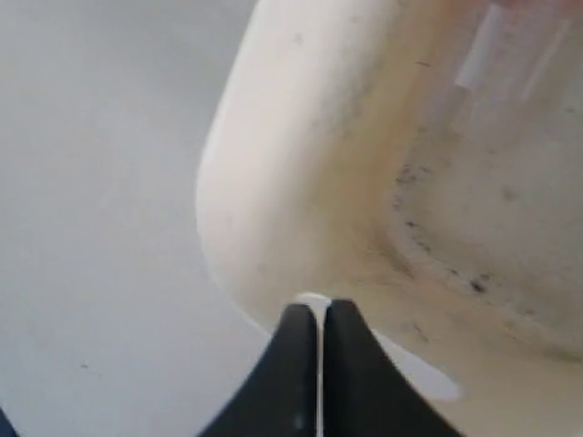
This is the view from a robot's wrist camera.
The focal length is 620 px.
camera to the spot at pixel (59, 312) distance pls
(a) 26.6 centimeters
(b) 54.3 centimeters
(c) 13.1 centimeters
b
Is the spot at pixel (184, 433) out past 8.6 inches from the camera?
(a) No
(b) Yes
b
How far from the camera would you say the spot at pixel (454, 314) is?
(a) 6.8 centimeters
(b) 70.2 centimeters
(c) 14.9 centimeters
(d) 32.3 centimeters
d
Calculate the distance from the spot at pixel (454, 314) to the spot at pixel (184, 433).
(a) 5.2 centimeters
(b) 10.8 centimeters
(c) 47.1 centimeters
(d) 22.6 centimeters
d
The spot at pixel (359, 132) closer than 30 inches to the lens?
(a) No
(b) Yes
b
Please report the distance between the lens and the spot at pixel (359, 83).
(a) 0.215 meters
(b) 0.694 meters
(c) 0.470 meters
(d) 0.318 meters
d
